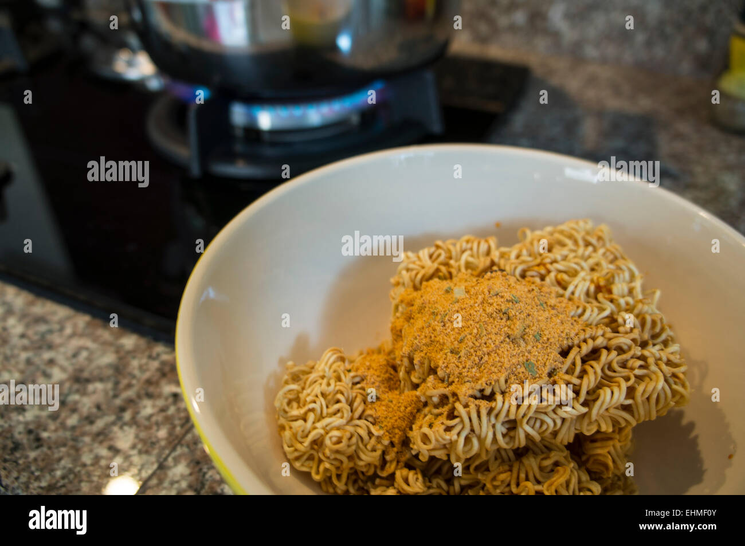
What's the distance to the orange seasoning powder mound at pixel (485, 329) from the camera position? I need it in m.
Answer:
Approximately 0.226 m.
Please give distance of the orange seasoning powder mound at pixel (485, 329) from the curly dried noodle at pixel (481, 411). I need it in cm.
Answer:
Roughly 2.6 cm.
